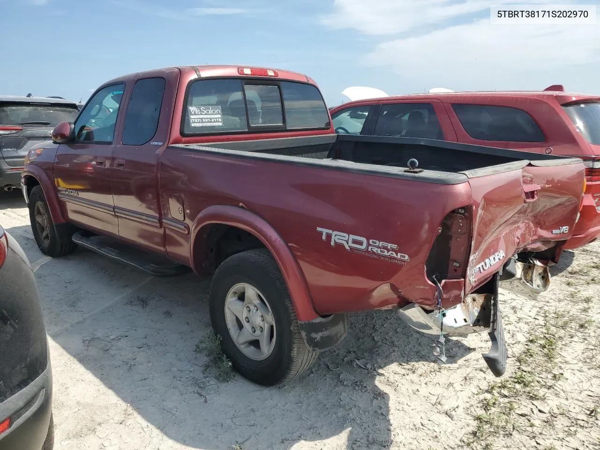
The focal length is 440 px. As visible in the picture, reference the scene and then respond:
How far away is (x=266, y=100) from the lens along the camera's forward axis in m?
3.99

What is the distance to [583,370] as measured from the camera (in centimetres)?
298

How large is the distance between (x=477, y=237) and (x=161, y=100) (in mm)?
2555

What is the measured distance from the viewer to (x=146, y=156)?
3352 mm

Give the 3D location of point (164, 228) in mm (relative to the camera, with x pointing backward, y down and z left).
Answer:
(-3357, 30, 1028)

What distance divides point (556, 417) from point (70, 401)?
9.40 ft

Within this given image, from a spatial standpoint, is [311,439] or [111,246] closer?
[311,439]

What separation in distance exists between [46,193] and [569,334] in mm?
5144

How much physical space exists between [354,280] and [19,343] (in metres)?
1.46

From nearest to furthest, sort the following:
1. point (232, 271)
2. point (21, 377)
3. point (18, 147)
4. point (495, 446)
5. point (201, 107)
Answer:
point (21, 377)
point (495, 446)
point (232, 271)
point (201, 107)
point (18, 147)

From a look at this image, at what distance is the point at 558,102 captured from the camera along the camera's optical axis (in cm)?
457

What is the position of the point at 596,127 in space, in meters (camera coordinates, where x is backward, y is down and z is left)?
(-4.49, -0.99, -3.00)

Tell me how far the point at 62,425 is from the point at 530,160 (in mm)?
3460

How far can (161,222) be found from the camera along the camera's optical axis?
11.0 ft

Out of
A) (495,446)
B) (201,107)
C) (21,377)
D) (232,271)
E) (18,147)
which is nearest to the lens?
(21,377)

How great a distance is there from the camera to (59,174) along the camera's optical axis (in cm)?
456

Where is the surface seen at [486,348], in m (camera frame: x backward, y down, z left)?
(-3.31, 0.92, -1.39)

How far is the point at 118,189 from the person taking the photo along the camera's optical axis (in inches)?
145

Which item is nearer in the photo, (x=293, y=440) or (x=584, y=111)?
(x=293, y=440)

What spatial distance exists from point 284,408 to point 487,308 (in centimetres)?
131

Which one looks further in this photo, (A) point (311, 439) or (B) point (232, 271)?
(B) point (232, 271)

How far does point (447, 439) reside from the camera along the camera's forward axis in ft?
7.85

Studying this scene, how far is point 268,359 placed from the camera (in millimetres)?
2734
